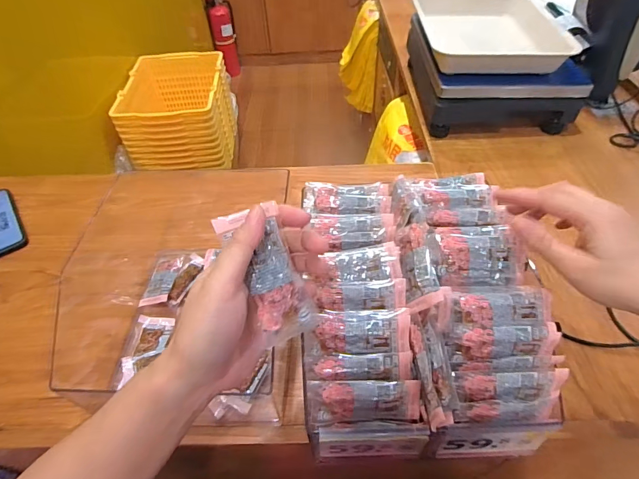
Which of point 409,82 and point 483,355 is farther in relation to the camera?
point 409,82

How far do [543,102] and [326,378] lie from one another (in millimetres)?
700

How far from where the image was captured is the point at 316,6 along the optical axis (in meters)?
2.401

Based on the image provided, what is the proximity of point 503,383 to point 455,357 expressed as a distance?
40 mm

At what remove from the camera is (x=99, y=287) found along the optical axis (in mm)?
526

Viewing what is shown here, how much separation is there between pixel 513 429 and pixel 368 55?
55.86 inches

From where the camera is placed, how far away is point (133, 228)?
61.5cm

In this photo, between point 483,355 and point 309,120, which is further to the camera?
point 309,120

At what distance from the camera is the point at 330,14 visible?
7.931 feet

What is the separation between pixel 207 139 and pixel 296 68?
1499mm

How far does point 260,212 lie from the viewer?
0.239 m

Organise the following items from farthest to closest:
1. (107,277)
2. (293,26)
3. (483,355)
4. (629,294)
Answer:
(293,26) > (107,277) > (483,355) > (629,294)

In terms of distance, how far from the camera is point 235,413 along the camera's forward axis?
0.406 metres

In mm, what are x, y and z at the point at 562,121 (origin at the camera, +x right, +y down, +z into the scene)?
(467, -224, 751)

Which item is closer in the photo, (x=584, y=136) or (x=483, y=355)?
(x=483, y=355)

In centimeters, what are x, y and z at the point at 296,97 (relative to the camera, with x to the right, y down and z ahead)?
(-14.2, -85.4, 237.5)

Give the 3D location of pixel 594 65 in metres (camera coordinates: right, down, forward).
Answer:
(0.548, -0.345, 0.786)

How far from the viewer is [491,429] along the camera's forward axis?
31.0 cm

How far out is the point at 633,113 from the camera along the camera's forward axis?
0.776 m

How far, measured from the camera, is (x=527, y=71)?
711 millimetres

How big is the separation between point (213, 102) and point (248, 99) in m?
1.086

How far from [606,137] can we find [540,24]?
0.252 metres

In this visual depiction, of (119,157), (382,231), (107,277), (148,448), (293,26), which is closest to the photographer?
(148,448)
